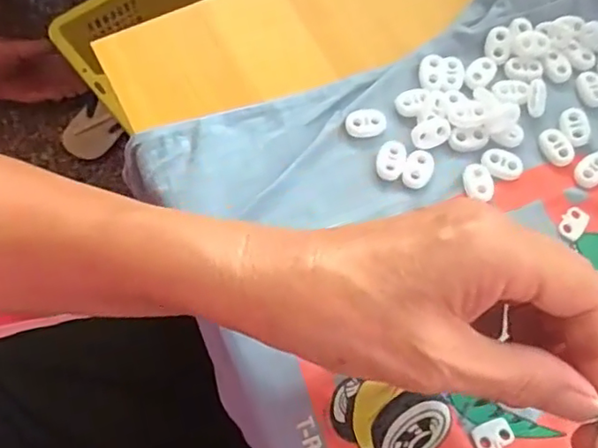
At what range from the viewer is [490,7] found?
0.341m

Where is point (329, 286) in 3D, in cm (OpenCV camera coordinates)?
(1.0, 2.1, 19.0)

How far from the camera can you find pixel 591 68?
0.336 m

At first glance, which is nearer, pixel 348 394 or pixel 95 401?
pixel 348 394

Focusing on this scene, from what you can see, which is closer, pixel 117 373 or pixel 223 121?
pixel 223 121

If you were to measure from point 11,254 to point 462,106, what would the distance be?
236 mm

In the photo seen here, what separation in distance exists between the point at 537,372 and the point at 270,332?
0.305ft

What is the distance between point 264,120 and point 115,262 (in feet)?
0.453

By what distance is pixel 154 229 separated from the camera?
21.2 centimetres

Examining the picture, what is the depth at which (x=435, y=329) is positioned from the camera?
18.6cm

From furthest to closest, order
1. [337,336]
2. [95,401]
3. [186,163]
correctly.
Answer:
[95,401], [186,163], [337,336]

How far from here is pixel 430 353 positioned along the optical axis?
0.185m

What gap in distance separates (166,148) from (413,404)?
18.3 cm

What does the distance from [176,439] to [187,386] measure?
0.113 ft

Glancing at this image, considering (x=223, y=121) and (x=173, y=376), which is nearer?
(x=223, y=121)

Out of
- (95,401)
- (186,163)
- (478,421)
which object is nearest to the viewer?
(478,421)

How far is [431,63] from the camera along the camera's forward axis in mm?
330

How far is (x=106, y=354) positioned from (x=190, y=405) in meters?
0.066

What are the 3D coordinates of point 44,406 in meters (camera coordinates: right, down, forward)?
(-0.159, 0.114, 0.368)

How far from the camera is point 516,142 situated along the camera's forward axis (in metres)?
0.319

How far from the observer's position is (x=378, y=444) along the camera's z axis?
265mm

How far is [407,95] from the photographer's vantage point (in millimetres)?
325

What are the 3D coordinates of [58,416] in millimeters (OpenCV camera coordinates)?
(-151, 122, 371)
